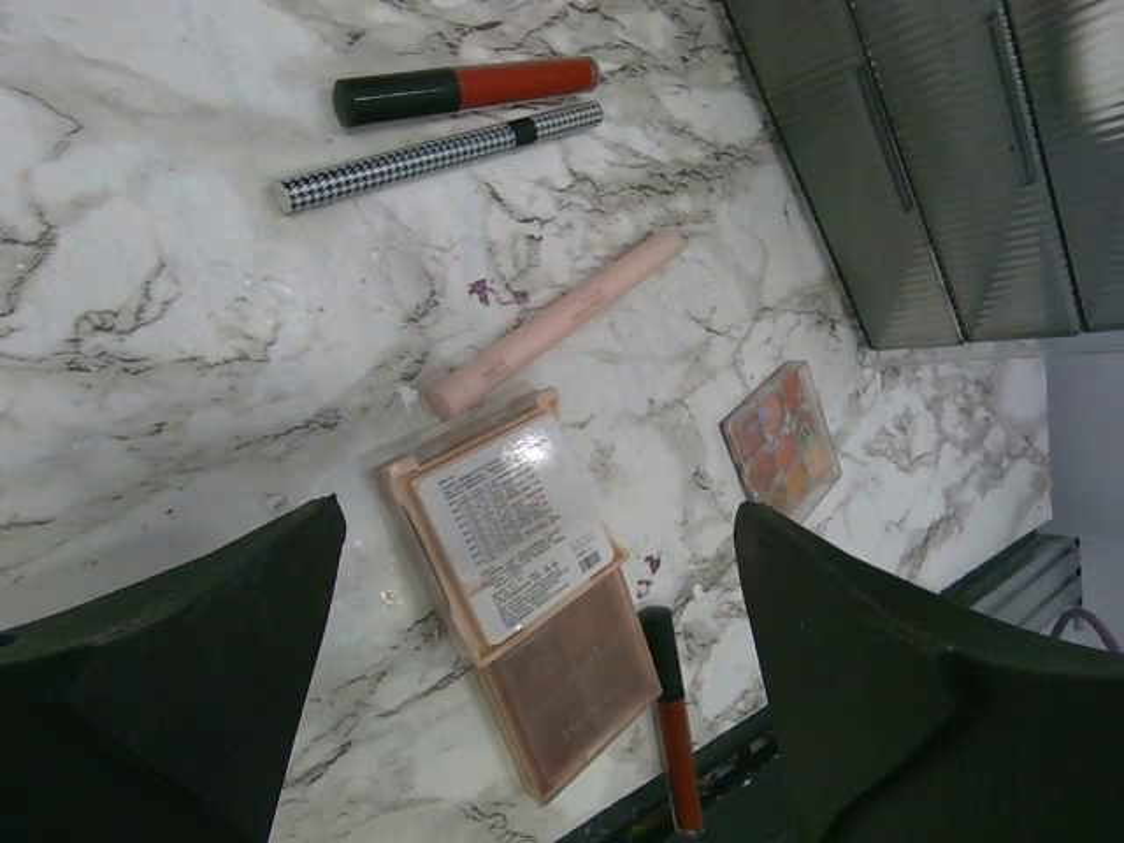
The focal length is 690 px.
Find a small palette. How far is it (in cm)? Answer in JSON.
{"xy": [778, 439], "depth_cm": 33.7}
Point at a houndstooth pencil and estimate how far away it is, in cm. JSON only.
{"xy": [302, 192], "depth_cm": 19.3}
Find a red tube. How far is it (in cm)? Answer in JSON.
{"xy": [552, 78], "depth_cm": 24.4}
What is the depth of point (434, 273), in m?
0.227
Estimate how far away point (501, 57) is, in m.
0.244
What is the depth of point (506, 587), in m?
0.223
